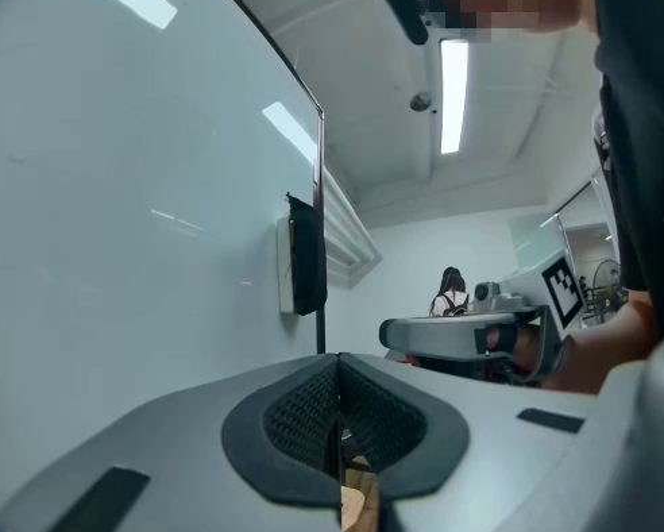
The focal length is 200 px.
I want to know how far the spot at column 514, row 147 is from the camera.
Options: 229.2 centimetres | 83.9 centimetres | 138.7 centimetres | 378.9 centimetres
229.2 centimetres
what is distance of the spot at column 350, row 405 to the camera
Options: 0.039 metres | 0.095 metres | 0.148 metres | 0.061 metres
0.095 metres
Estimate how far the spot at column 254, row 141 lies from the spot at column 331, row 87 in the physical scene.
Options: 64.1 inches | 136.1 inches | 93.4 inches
93.4 inches
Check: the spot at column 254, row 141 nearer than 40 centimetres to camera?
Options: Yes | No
Yes
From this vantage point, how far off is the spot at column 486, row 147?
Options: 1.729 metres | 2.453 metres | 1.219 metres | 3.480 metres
2.453 metres
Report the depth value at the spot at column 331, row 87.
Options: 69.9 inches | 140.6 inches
69.9 inches
